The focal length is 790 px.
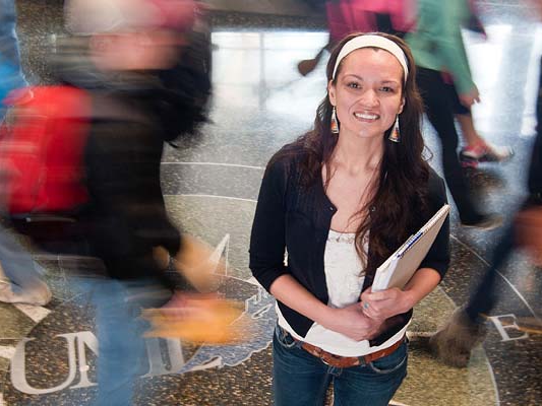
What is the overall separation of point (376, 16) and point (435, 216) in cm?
253

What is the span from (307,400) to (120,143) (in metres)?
1.04

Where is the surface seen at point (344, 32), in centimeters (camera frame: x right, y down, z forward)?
(45, -104, 481)

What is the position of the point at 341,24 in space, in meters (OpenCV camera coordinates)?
(0.42, -1.08, 4.77)

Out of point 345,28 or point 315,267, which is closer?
point 315,267

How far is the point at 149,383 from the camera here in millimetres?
3652

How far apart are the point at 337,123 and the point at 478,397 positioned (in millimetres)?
1855

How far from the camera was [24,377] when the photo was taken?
12.1ft

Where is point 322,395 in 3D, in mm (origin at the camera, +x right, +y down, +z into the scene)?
(173, 642, 2633)

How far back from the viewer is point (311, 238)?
7.59 ft

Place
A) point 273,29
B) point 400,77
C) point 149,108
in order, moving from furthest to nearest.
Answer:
point 273,29
point 149,108
point 400,77

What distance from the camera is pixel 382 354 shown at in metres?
2.45

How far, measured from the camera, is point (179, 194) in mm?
5206

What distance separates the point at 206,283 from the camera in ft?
12.0

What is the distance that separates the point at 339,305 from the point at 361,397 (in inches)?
13.6

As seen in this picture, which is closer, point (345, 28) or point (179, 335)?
point (179, 335)

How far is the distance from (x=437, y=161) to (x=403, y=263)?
3457 millimetres

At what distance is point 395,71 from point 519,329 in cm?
229

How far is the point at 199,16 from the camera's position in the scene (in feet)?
9.90

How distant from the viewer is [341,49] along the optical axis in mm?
2313

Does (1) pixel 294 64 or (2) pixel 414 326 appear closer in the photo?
(2) pixel 414 326

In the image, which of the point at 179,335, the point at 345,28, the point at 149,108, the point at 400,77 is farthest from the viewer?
the point at 345,28

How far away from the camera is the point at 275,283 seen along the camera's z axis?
242 cm
